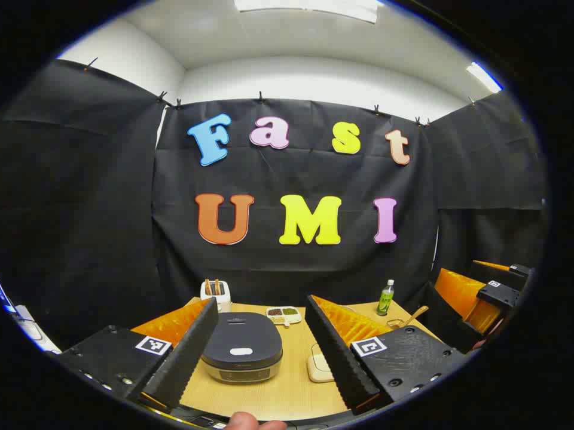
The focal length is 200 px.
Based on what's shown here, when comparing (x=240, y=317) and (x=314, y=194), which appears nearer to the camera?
(x=240, y=317)

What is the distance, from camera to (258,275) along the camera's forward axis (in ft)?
3.097

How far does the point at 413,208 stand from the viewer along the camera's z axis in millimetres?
945

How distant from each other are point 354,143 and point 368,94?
0.747 metres

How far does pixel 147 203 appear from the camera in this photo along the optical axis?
81.9 centimetres

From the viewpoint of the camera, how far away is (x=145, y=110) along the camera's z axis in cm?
69.3

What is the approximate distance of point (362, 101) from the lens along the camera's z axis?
117.8 centimetres

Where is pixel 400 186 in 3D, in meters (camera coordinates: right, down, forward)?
(0.668, -0.192, 0.969)

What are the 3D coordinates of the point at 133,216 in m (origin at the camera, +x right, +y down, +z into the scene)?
(-0.756, 0.006, 0.723)

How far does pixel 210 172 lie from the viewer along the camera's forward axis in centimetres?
96.0

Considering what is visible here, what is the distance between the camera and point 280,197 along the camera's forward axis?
0.993m

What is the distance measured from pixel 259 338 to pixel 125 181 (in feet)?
3.084

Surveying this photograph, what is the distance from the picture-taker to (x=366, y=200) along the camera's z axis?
3.324ft

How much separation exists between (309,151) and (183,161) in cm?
71.3

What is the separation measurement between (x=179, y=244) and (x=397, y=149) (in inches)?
55.94

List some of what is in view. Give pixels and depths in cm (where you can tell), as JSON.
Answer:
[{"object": "rice cooker", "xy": [241, 355], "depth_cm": 27.5}, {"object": "wooden spoon", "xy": [416, 315]}]

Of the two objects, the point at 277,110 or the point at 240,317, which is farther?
the point at 277,110

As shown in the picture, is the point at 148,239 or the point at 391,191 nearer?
the point at 148,239
